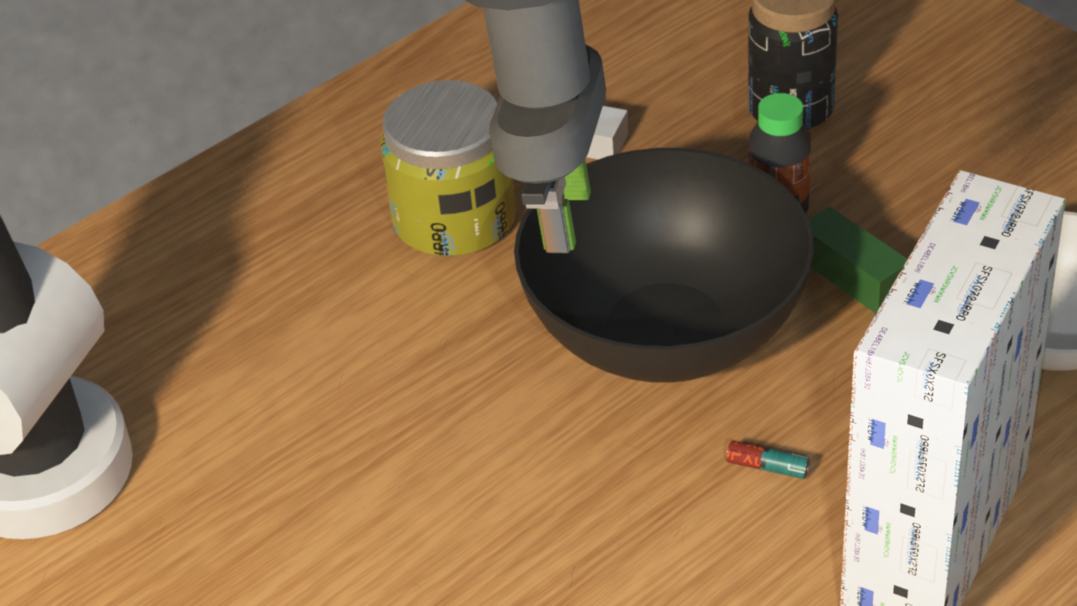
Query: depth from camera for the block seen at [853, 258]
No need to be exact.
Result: 1.4 meters
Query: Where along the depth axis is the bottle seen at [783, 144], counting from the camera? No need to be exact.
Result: 1.4 meters
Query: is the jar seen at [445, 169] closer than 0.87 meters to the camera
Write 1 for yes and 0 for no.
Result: 0
